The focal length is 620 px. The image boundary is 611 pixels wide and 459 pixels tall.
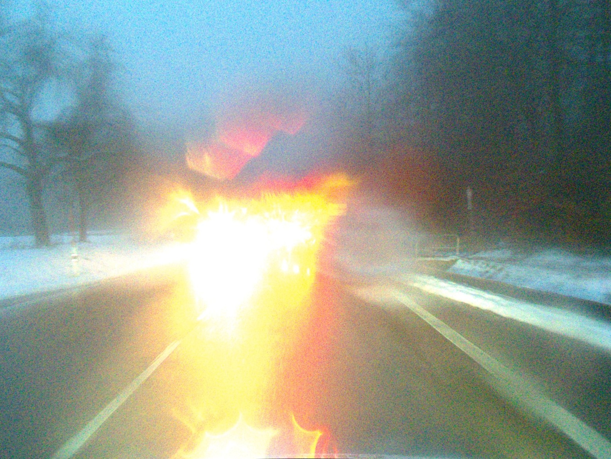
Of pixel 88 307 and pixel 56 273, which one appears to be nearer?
pixel 88 307

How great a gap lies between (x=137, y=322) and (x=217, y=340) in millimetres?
2222

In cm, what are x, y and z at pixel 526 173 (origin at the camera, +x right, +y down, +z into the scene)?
(806, -196, 2252)

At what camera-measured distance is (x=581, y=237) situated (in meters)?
19.6

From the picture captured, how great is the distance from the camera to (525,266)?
2027 cm

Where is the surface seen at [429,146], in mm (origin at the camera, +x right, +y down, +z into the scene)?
(7343, -4704, 36663)

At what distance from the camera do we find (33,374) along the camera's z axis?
6.65m

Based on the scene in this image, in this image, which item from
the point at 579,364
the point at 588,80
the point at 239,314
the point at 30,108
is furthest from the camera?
the point at 30,108

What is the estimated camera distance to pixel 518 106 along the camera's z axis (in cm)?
2335

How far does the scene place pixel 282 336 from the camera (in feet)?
28.9

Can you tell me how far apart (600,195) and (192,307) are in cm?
1377

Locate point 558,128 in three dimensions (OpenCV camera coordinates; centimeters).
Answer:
(1043, -395, 2543)

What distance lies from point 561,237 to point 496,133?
4.39 metres

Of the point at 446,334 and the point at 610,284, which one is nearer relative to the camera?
the point at 446,334

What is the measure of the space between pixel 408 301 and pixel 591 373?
6.44 m

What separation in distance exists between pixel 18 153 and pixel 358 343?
2273 centimetres

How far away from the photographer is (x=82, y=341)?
8449 mm

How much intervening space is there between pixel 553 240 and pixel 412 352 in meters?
16.8

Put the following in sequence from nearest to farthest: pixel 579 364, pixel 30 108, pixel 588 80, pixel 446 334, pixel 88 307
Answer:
pixel 579 364, pixel 446 334, pixel 88 307, pixel 588 80, pixel 30 108

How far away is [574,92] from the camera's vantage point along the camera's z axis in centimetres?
1644

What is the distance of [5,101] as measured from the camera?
24.7 meters

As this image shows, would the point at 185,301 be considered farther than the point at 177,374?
Yes

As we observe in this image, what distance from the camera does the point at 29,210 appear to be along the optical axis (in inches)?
1018
